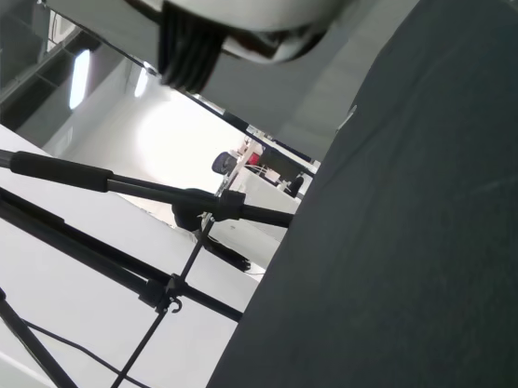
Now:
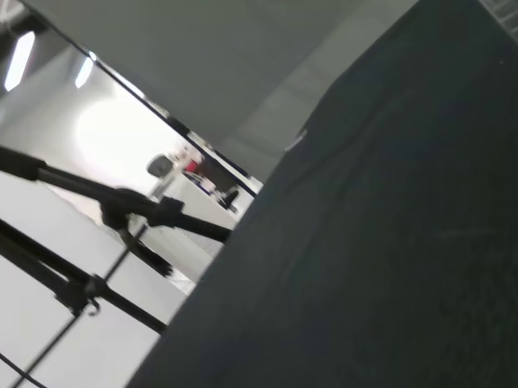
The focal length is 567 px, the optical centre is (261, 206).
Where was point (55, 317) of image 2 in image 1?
[143, 318]
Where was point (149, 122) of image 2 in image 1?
[207, 120]
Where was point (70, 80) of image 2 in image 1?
[128, 91]
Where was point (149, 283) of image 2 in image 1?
[225, 276]
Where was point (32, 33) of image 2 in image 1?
[87, 51]
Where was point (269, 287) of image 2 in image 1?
[331, 262]
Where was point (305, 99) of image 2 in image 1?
[356, 74]
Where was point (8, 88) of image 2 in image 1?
[73, 107]
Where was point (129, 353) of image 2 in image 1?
[215, 345]
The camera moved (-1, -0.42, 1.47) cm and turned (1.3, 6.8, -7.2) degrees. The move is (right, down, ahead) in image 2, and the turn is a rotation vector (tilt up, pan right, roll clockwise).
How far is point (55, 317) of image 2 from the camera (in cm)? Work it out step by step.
In image 1: (143, 318)
Lens distortion: small
Corrected for the turn = (143, 318) rotated by (-1.3, -6.8, 7.2) degrees = (55, 315)
Shift in y = 315 - 317 = -2 px, too small to triangulate
Estimated depth: about 205.7 cm
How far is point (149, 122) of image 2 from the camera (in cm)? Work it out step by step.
In image 1: (207, 120)
Lens distortion: small
Corrected for the turn = (207, 120) rotated by (-1.3, -6.8, 7.2) degrees = (149, 121)
Shift in y = 121 - 122 = -1 px, too small to triangulate
Estimated depth: about 712.8 cm
